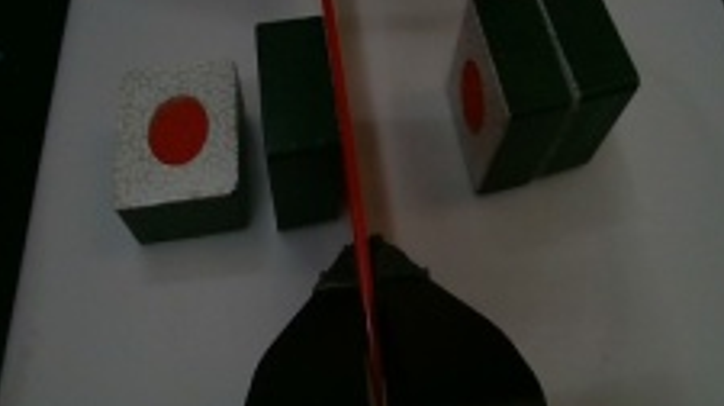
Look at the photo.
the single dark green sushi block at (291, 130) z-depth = 13 cm.
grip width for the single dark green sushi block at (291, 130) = 2 cm.
